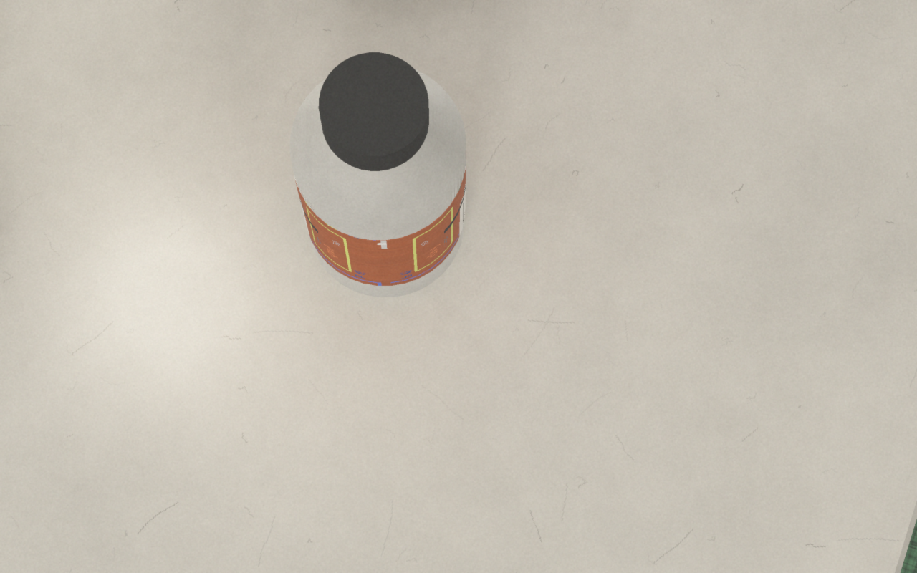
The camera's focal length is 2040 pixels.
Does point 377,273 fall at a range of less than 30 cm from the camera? No
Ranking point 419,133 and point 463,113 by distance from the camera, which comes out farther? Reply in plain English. It's point 463,113.
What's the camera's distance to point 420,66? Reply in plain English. 67.8 cm.
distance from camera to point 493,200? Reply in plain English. The depth is 66.6 cm.
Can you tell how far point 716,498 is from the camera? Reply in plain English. About 64.2 cm.
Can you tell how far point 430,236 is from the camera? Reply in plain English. I'd say 60.7 cm.
